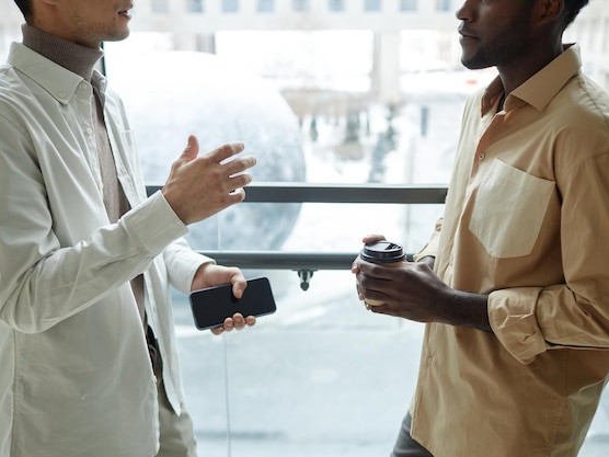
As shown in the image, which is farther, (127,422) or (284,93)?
(284,93)

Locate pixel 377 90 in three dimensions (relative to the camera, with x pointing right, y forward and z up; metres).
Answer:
(0.38, 3.36, 0.72)

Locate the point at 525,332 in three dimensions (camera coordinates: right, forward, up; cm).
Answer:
(44, 129, -21)

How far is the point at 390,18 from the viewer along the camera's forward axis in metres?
2.83

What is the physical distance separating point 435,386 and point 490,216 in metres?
0.46

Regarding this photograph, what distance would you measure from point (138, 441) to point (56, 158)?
67 cm

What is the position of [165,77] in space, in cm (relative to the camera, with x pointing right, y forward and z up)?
(-65, 300, 71)

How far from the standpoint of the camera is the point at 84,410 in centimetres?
142

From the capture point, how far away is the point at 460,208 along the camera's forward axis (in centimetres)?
154

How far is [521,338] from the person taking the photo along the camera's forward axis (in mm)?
1293

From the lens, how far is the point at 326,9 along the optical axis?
9.71ft

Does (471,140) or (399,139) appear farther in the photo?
(399,139)

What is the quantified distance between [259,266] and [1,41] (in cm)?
163

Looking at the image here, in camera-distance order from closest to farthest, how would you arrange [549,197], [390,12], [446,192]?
[549,197]
[446,192]
[390,12]

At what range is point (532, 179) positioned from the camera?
1305 millimetres

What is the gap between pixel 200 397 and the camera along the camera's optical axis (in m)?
2.55

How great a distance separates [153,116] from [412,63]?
1207 mm

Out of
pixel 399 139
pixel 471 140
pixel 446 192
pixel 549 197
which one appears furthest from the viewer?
pixel 399 139

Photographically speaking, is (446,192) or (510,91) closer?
(510,91)

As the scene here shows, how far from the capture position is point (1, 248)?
1222mm

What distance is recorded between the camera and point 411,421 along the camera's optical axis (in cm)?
171

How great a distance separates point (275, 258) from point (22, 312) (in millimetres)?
984

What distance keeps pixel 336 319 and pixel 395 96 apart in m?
1.45
